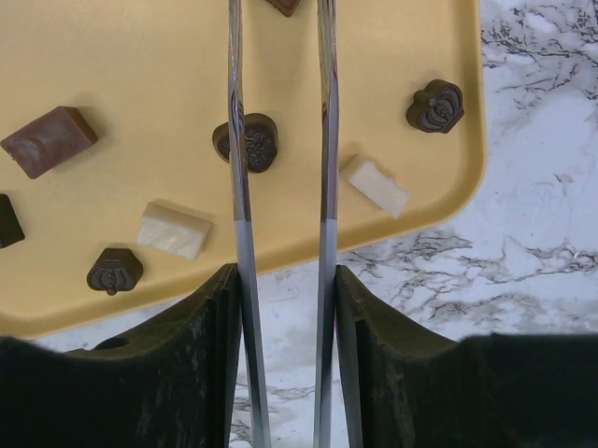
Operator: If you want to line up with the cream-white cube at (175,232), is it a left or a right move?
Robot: left
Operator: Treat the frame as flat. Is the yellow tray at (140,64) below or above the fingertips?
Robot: Above.
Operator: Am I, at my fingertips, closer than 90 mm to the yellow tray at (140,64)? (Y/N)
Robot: N.
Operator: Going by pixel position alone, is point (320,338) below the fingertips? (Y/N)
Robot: Y.
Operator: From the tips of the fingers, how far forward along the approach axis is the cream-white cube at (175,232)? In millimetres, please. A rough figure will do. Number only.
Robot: 42
